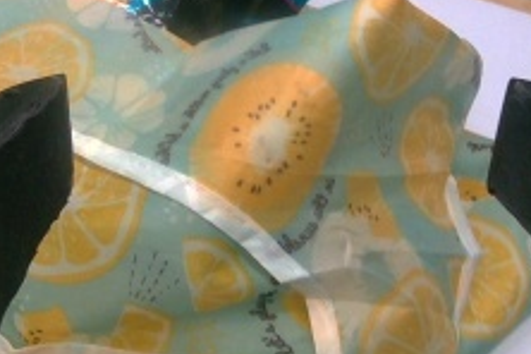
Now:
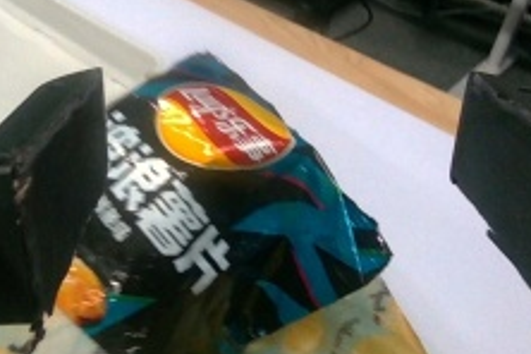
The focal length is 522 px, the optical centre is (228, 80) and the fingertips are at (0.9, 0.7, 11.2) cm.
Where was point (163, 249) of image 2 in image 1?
out of view
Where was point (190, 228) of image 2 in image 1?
out of view
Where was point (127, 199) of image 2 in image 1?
out of view
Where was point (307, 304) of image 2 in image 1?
[289, 12]
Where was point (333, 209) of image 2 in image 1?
out of view
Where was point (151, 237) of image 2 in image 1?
out of view
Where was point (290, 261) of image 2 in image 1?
out of view
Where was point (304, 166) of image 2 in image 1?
out of view
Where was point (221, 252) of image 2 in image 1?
out of view
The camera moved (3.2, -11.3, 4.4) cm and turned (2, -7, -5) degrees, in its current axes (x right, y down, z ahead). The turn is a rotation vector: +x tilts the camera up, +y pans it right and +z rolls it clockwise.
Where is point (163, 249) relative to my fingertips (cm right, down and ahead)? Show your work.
Match in image 1: out of view, so can't triangulate
Estimated depth ≈ 19.6 cm
Right of the camera = (x − centre x) × depth / focal length = (163 − 228) × 19.6 / 522 = -2.4 cm
Down from the camera = (y − centre y) × depth / focal length = (249 − 80) × 19.6 / 522 = 6.3 cm
Offset = (right, down, depth) − fingertips = (-2.4, 6.3, 19.6) − (0.9, 0.7, 11.2) = (-3.3, 5.6, 8.4) cm
Between the fingers? no
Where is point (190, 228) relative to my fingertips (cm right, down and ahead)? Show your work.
Match in image 1: out of view, so can't triangulate
Estimated depth ≈ 20.0 cm
Right of the camera = (x − centre x) × depth / focal length = (190 − 228) × 20.0 / 522 = -1.5 cm
Down from the camera = (y − centre y) × depth / focal length = (228 − 80) × 20.0 / 522 = 5.7 cm
Offset = (right, down, depth) − fingertips = (-1.5, 5.7, 20.0) − (0.9, 0.7, 11.2) = (-2.4, 5.0, 8.8) cm
Between the fingers? no
